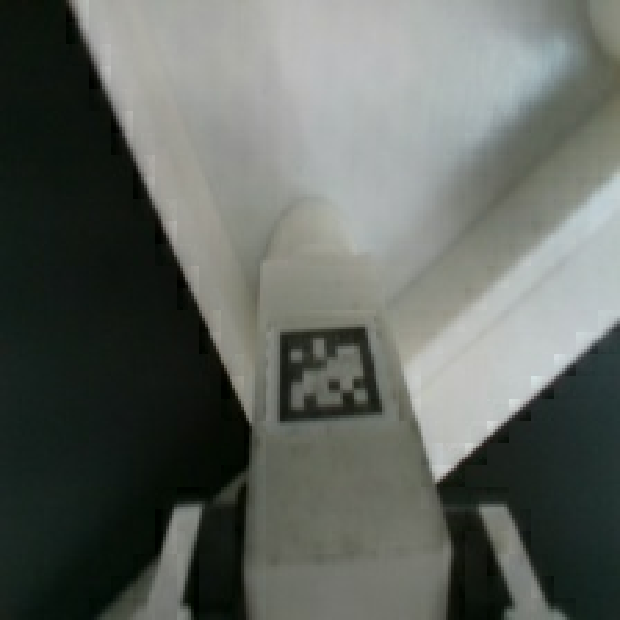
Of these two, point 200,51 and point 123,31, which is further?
point 200,51

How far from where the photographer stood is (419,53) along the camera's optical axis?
0.444ft

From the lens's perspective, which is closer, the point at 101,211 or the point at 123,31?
the point at 123,31

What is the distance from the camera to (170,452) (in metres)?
0.162

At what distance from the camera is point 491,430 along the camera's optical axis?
0.137 m

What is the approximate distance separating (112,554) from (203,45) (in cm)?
11.5

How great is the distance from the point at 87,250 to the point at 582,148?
0.158 metres

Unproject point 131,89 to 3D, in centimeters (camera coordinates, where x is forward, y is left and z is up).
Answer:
(10.8, 4.5, 3.0)

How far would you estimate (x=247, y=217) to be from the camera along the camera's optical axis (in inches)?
5.65

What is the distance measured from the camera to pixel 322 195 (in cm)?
14.3

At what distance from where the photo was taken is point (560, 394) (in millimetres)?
168

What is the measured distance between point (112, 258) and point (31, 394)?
0.139 ft

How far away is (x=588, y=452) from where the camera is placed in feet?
0.577

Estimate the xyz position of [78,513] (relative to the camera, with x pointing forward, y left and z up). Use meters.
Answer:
(0.165, 0.089, -0.044)

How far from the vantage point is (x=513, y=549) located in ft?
0.242

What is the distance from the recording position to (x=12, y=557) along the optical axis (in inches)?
6.60

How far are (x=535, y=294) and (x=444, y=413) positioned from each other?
33 millimetres

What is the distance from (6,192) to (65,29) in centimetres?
3.6

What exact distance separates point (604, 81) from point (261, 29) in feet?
0.359

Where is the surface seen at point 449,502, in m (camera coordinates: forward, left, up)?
(0.176, -0.054, -0.045)

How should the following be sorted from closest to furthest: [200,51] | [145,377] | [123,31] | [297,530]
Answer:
[297,530]
[123,31]
[200,51]
[145,377]

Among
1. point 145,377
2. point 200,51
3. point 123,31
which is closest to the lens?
point 123,31

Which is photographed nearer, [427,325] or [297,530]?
[297,530]
